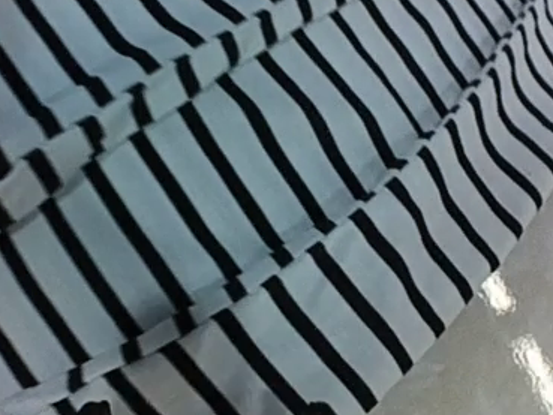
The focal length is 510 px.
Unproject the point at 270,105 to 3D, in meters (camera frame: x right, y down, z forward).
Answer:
(-0.002, -0.035, 0.175)

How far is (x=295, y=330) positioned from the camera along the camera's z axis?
16.2 centimetres

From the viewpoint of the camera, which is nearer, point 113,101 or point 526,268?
point 113,101

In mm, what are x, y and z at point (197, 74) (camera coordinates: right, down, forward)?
(-26, -44, 162)

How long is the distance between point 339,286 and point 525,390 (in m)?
0.110

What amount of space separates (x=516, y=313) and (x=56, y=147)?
19.0 cm

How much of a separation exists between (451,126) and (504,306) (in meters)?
0.078

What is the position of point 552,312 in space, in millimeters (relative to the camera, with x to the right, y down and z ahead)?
(126, 49, 208)

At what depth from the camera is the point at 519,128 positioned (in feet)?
0.691

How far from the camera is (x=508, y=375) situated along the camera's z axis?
0.196 metres

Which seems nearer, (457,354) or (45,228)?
(45,228)

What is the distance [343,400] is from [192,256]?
71mm

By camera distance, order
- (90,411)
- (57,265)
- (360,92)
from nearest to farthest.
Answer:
(90,411) → (57,265) → (360,92)

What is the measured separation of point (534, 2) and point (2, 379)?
0.280 meters

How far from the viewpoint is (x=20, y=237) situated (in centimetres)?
14.4

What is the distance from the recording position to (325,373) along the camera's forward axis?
16.3cm

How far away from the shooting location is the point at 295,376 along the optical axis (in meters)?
0.161

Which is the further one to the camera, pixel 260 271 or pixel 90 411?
pixel 260 271

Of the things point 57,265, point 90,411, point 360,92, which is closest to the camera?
point 90,411

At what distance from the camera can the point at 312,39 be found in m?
0.184

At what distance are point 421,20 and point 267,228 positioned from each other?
0.114 m

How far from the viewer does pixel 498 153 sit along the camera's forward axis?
0.203 m

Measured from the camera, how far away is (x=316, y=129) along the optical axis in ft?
0.587
